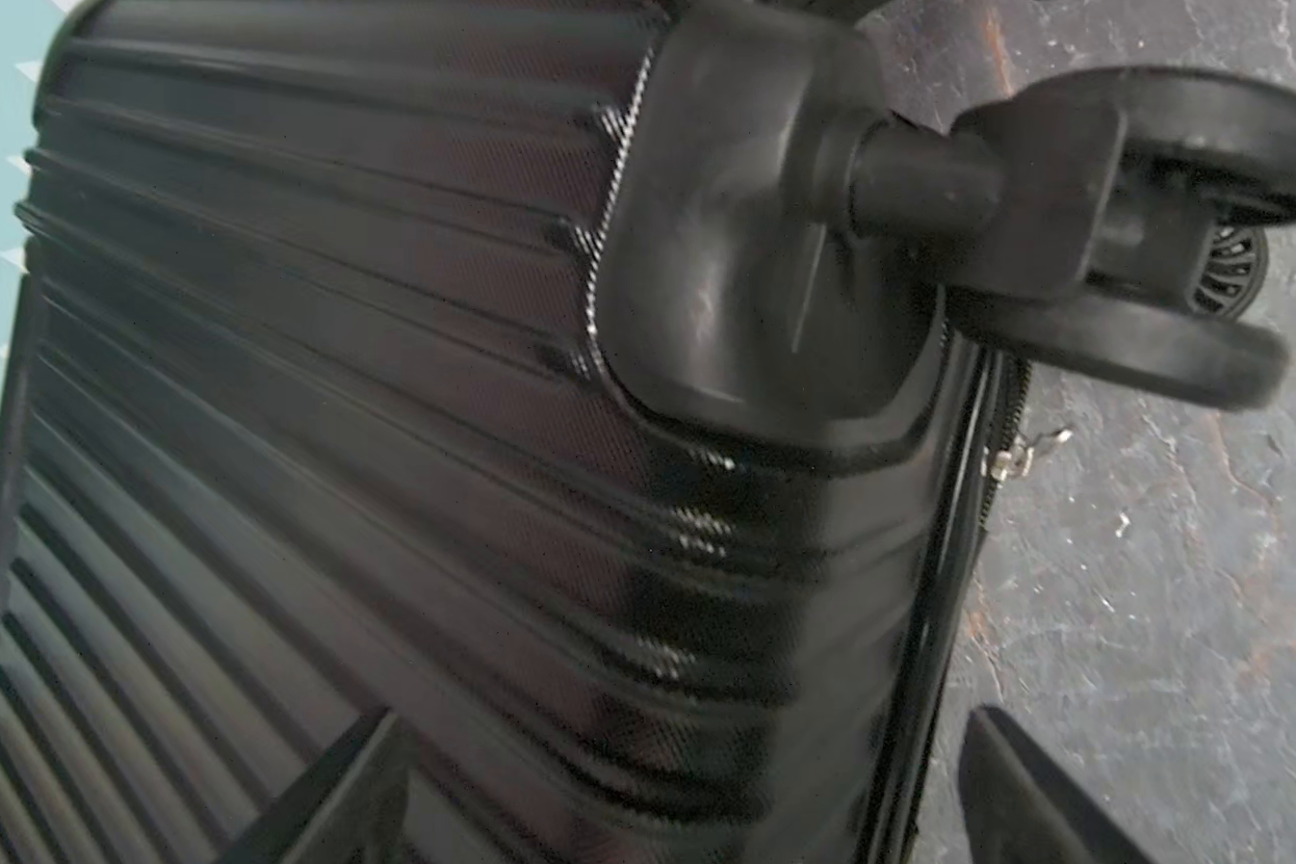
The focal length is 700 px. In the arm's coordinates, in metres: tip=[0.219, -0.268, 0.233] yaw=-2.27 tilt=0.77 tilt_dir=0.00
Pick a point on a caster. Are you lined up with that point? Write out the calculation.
Caster: at (1185, 235)
Going straight down, the gripper lands at: (749, 698)
Gap right in the image ≈ 0.065 m
Gap up in the image ≈ 0.070 m
Image right, in the arm's axes = (cos(yaw), sin(yaw)) = (cos(-2.27), sin(-2.27)) = (-0.644, -0.765)
Image up, in the arm's axes = (-sin(yaw), cos(yaw)) = (0.765, -0.644)
Move = gap right × image right + gap up × image up = 0.065 × (-0.644, -0.765) + 0.070 × (0.765, -0.644) = (0.012, -0.095) m
New position = tip + move = (0.219, -0.268) + (0.012, -0.095) = (0.231, -0.363) m
Length of the move = √(0.012² + (-0.095)²) = 0.096 m
Lined up (within 0.02 m)? 0.096 ≥ 0.02, so no
